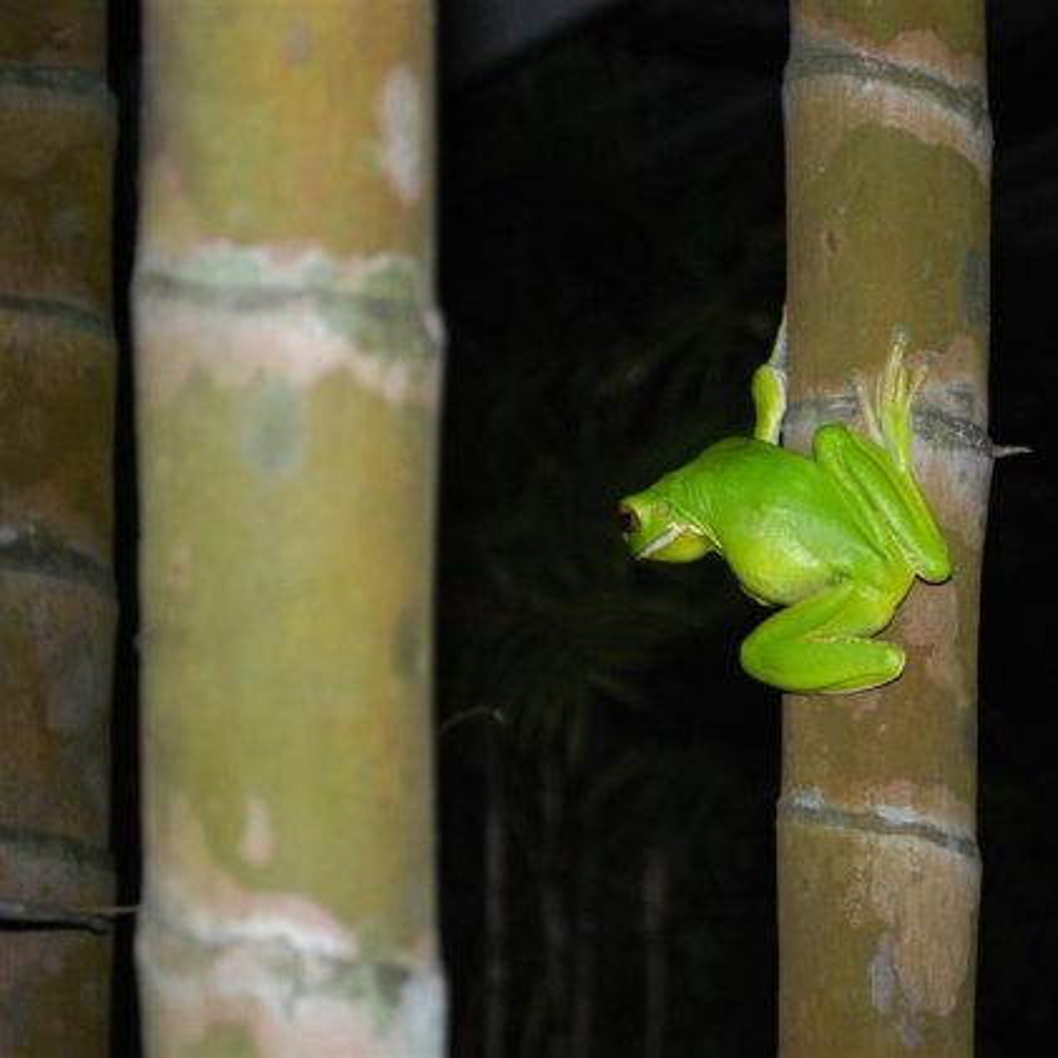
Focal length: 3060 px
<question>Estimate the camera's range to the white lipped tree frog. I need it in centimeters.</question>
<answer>about 81.4 centimetres</answer>
